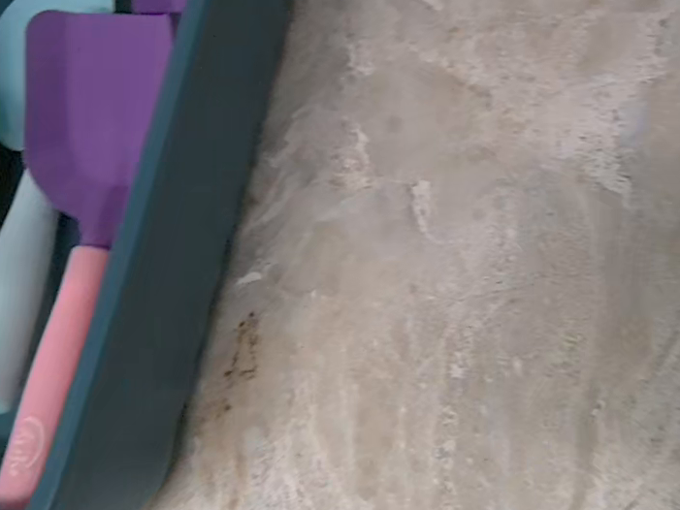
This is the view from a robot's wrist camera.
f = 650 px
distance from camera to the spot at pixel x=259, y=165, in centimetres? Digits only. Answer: 29.8
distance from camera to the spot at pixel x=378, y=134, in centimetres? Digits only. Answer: 27.6
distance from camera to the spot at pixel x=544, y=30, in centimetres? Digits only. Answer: 25.5
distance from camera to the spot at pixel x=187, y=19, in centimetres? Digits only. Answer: 23.9
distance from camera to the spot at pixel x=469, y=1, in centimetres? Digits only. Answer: 27.4
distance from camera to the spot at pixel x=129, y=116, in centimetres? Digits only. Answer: 31.5
